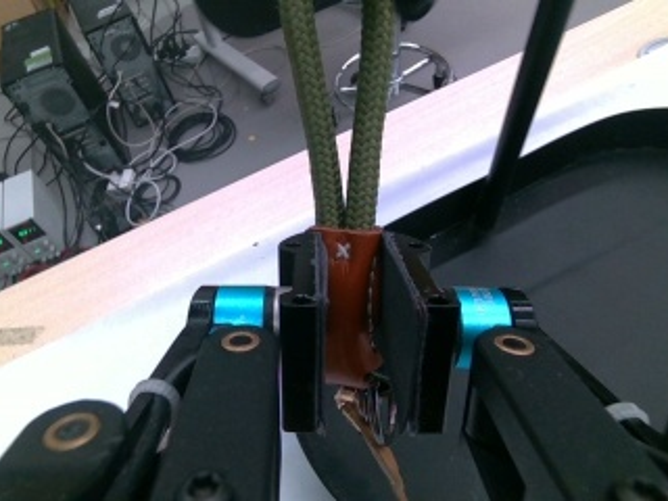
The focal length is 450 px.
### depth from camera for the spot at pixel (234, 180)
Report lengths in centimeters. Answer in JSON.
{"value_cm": 131.6}

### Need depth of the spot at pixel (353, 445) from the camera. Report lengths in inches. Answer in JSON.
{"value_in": 7.8}

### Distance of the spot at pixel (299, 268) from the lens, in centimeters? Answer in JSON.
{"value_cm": 8.5}

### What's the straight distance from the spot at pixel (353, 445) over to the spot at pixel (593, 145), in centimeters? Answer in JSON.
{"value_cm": 22.5}

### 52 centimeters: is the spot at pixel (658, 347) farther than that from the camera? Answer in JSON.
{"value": false}

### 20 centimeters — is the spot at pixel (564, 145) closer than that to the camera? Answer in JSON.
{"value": false}

